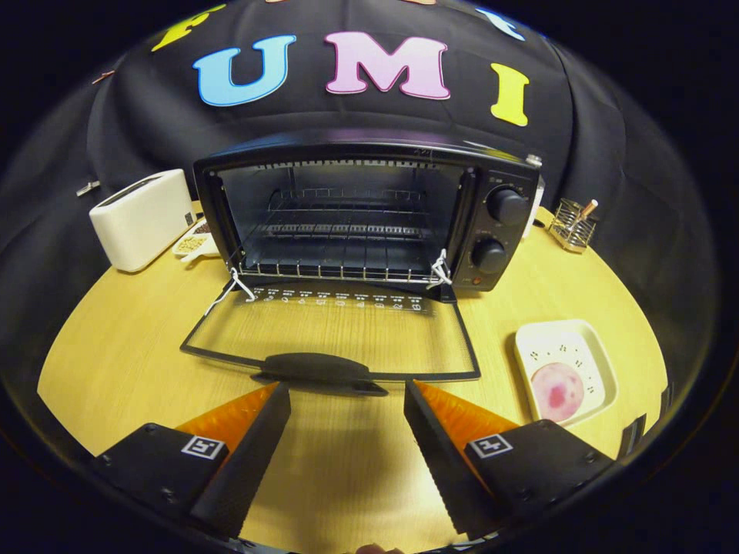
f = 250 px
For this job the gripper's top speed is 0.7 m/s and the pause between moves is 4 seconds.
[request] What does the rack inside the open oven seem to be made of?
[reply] The rack seems to be made of metal wire.
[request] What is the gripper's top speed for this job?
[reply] 0.7 m/s
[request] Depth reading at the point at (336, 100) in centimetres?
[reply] approx. 52.3 cm
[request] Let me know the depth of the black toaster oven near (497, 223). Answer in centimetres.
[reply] approx. 21.8 cm
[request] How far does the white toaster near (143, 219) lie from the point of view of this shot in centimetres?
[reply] approx. 28.7 cm
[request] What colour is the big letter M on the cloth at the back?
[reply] The letter M is pink.
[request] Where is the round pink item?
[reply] The round pink item is in the shallow tray to the right of the open oven door.
